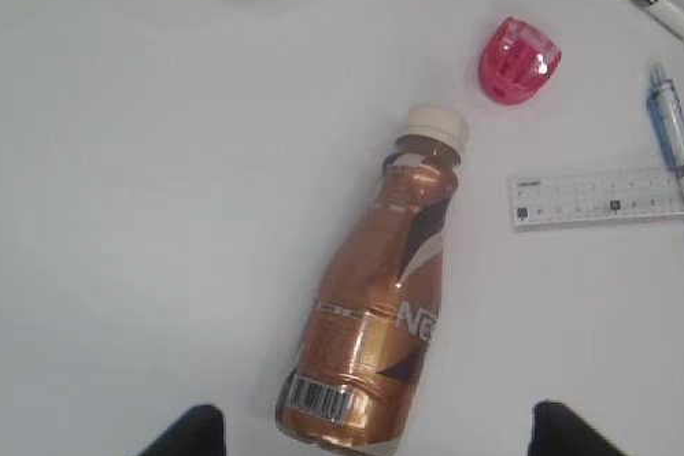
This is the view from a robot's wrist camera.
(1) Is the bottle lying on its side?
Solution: Yes, it is
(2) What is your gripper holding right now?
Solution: Nothing
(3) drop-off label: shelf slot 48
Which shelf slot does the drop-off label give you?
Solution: The label gives shelf slot 48.
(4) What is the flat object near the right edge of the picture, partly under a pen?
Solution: A clear ruler
(5) Ignore everything else; how wide is the pink pencil sharpener @ (518, 60)? (Unit: inches) Leave out the unit.
Solution: 1.4
